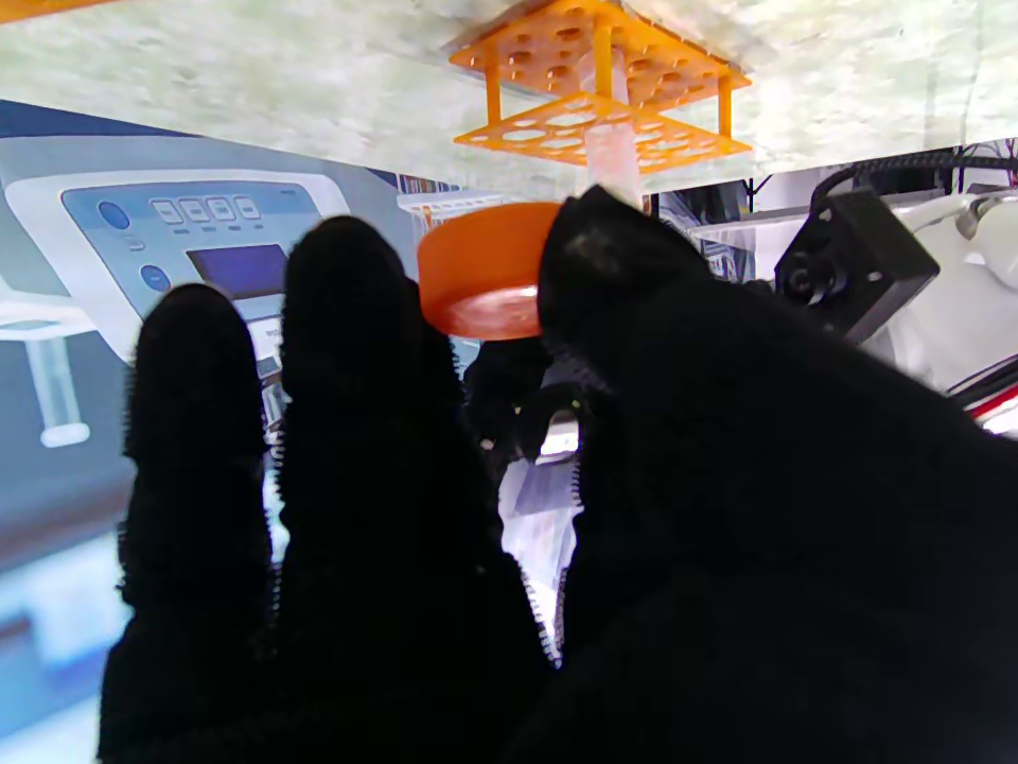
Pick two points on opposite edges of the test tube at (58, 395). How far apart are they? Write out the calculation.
Physical size: about 9.7 cm
Edge pixels: (49, 339), (66, 445)
Size in the image = sqrt((66 - 49)^2 + (445 - 339)^2) = 107 px
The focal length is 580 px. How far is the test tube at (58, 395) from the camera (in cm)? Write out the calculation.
Depth = focal length * physical size / size in the image = 580 * 9.7 / 107 = 52.6 cm
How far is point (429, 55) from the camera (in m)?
0.356
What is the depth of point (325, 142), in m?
0.532
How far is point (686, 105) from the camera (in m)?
0.478
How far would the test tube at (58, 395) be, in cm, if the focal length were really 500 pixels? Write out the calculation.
Depth = focal length * physical size / size in the image = 500 * 9.7 / 107 = 45.3 cm
